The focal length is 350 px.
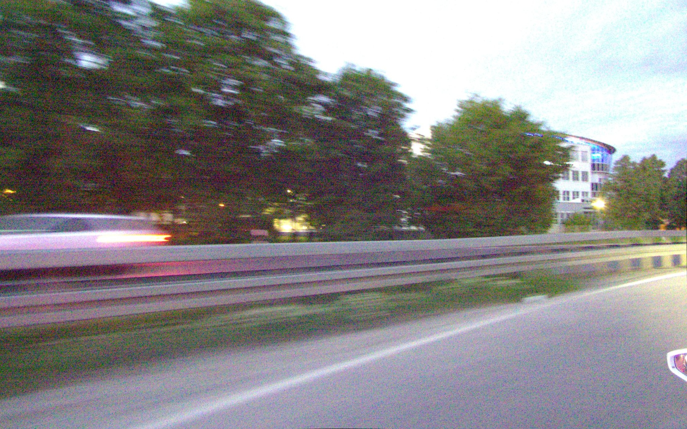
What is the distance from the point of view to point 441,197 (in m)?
25.7

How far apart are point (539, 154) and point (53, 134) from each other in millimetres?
25244

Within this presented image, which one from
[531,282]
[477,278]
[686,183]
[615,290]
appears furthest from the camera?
[686,183]

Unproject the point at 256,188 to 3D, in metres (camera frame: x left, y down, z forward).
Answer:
(4.42, -1.34, 17.36)

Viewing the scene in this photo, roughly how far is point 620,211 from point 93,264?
194 ft

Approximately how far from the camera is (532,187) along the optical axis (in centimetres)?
2524

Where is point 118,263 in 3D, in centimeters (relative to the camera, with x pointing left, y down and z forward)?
(277, 54, 429)

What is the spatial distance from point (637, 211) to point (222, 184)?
54165 millimetres

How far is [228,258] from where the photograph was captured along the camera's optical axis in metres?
4.84

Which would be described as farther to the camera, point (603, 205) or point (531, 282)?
point (603, 205)

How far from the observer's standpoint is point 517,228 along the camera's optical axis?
25057 millimetres

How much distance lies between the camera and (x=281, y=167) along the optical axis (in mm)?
17952

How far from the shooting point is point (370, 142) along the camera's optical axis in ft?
61.9

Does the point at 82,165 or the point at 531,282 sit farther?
the point at 82,165

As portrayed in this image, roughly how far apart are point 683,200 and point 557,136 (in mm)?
52007

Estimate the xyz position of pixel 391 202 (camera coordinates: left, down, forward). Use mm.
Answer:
(-2635, -801, 20332)

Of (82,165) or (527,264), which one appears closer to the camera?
(527,264)

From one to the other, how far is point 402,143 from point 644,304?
46.2 ft

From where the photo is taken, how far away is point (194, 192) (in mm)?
16360

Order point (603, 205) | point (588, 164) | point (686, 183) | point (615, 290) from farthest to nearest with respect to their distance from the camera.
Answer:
point (588, 164) → point (686, 183) → point (603, 205) → point (615, 290)

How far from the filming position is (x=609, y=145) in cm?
6783

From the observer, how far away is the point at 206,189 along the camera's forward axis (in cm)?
1630

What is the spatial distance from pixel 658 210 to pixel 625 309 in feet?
214
